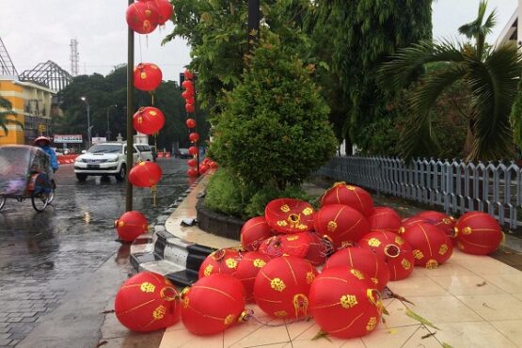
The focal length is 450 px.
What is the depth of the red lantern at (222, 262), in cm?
392.4
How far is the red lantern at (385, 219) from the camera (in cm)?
475.8
